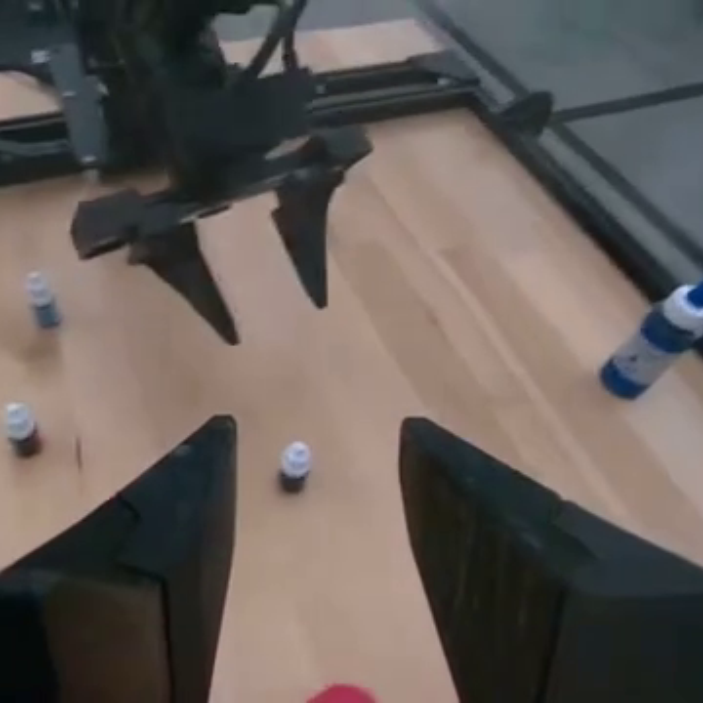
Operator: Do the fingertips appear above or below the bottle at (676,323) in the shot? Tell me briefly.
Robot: The fingertips appear below the bottle at (676,323) in the shot.
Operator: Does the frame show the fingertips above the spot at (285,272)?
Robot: No.
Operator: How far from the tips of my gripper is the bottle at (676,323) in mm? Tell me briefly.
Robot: Looks like 403 millimetres.
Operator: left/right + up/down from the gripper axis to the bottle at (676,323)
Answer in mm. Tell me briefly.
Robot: You'd move 261 millimetres to the right and 73 millimetres down.
